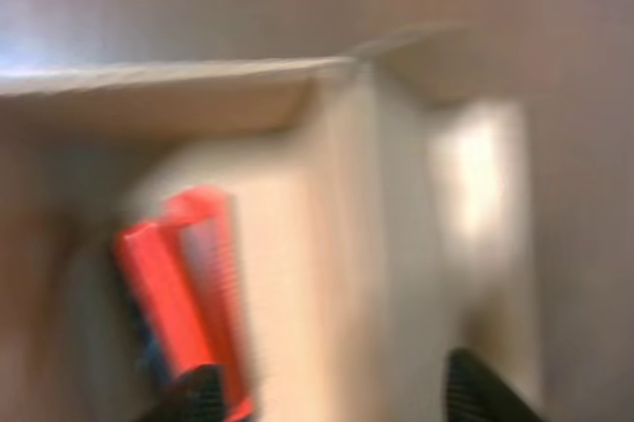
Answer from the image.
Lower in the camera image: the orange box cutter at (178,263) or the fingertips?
In the camera image, the fingertips appear lower than the orange box cutter at (178,263).
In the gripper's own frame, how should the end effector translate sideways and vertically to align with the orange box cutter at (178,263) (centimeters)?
You'd move 7.4 centimeters to the left and 3.7 centimeters down.
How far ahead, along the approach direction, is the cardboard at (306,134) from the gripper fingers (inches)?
About 7.1 inches.
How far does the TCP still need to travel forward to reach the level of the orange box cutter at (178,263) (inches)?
Approx. 5.1 inches.
